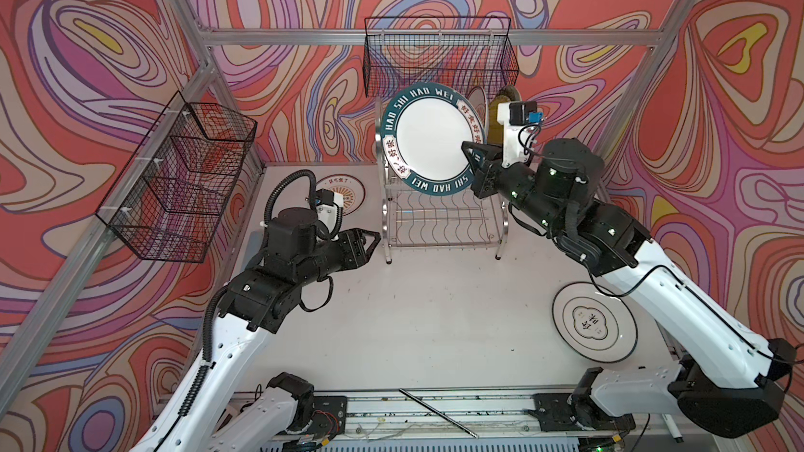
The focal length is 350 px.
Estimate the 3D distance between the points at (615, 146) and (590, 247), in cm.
89.8
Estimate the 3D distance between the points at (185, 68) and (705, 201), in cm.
127.5
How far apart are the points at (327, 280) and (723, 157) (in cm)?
85.4
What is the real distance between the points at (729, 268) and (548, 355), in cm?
42.2
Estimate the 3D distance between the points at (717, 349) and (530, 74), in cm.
82.5
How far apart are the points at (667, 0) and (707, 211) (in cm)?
51.4
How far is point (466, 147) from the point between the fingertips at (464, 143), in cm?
1.3
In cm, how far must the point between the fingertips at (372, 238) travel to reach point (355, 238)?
8.3
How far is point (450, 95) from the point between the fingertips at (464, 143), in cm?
8.4
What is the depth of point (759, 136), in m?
0.670
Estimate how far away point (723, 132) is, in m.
0.749
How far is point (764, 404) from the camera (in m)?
0.366
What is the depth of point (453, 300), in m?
0.922
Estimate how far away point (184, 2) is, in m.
0.830
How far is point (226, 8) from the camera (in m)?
0.867
